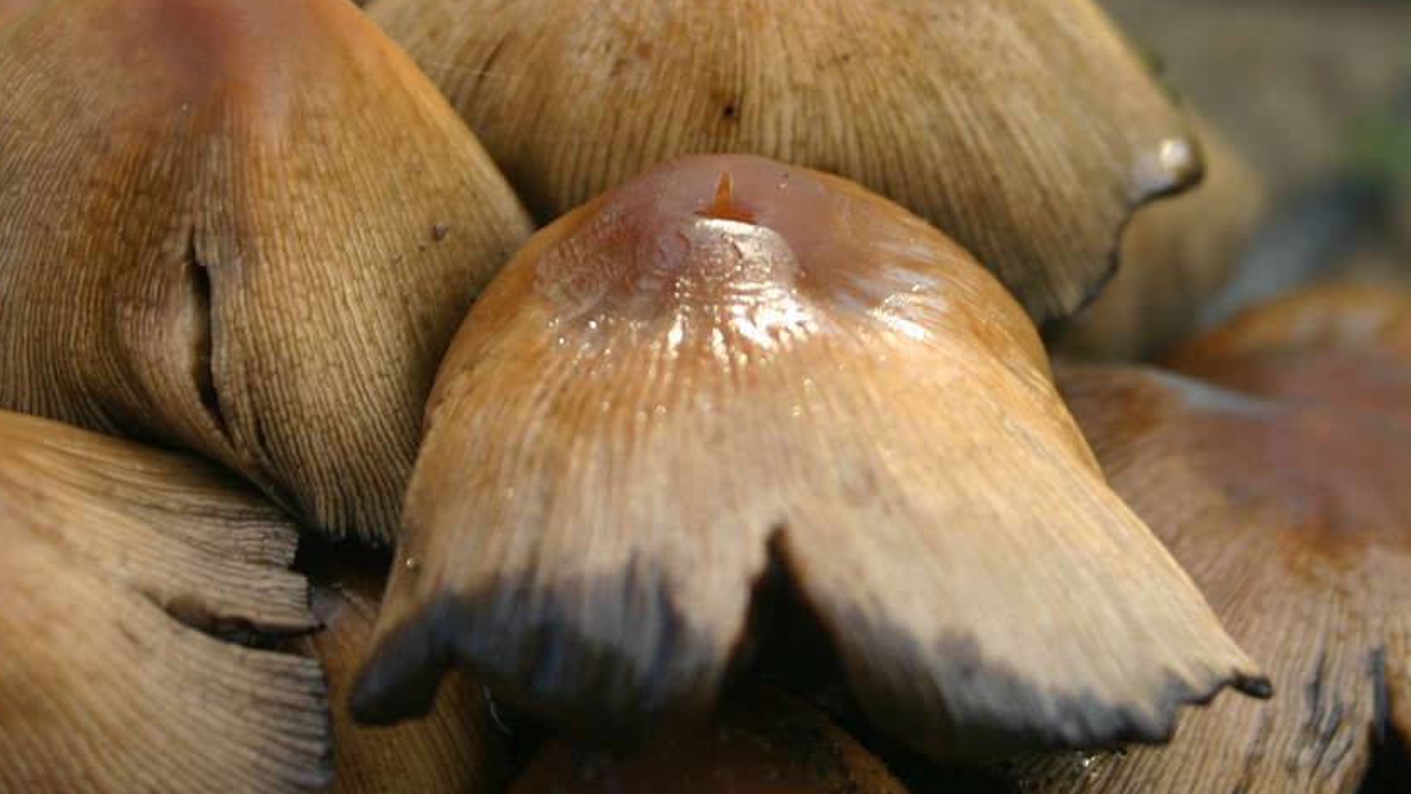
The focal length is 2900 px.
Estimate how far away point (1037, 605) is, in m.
0.120
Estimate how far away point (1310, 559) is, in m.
0.137
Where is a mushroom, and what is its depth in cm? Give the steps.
Position in the image: (774, 479)
Edges: (430, 408), (1254, 669)
Size in the image = √((1254 - 430)² + (669 - 408)²) = 864 px
Physical size ≈ 3.6 cm
Depth = focal length · physical size / size in the image = 2900 · 3.6 / 864 = 12.1 cm
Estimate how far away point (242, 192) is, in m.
0.130
